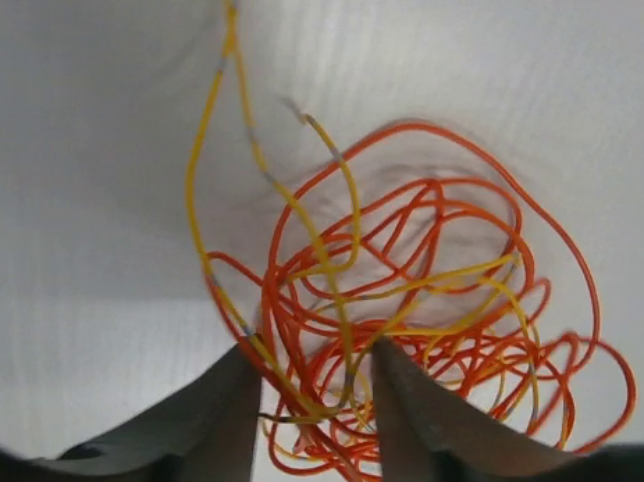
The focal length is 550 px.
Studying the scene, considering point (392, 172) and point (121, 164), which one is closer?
point (121, 164)

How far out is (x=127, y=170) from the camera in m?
0.137

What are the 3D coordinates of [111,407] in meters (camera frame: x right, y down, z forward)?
(-0.068, 0.053, 0.170)

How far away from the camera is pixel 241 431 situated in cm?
10.9

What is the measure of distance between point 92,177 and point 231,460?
78mm

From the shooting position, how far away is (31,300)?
0.478ft

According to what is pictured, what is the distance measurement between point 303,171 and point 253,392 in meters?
0.059

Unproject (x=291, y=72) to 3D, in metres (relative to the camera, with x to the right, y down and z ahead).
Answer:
(-0.008, -0.040, 0.136)

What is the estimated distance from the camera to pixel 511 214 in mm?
175

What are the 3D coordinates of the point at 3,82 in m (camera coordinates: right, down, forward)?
(-0.070, -0.034, 0.121)

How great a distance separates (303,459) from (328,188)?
0.106 meters

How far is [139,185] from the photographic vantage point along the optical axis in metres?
0.139

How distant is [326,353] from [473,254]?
57 millimetres

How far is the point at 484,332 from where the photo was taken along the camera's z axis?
19.3 cm

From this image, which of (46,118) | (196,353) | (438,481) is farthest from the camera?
(196,353)

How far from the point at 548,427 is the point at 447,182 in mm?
137

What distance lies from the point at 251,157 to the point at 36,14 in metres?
0.055

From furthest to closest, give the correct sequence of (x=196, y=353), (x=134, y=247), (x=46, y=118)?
(x=196, y=353), (x=134, y=247), (x=46, y=118)

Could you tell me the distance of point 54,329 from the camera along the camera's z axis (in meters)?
0.152

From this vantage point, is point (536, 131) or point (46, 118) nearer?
point (46, 118)

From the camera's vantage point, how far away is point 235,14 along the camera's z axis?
12.7cm

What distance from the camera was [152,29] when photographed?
124mm

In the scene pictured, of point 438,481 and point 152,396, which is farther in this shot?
point 152,396
